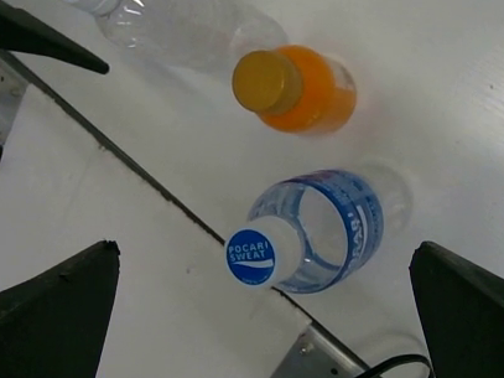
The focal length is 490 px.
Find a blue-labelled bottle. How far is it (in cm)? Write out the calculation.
Location: (317, 226)
Edges: (300, 175), (336, 282)
Span in pixels = √((336 - 300)² + (282 - 175)²) = 113 px
True span ≈ 5.8 cm
Distance from the camera = focal length × true span / span in pixels = 490 × 5.8 / 113 = 25.2 cm
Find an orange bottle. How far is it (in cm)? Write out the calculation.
Location: (297, 89)
Edges: (294, 46), (294, 133)
Span in pixels = 133 - 46 = 87 px
True span ≈ 6.0 cm
Distance from the camera = focal length × true span / span in pixels = 490 × 6.0 / 87 = 33.8 cm
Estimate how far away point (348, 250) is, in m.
0.245
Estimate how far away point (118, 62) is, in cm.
50.0
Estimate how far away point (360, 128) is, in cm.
39.7
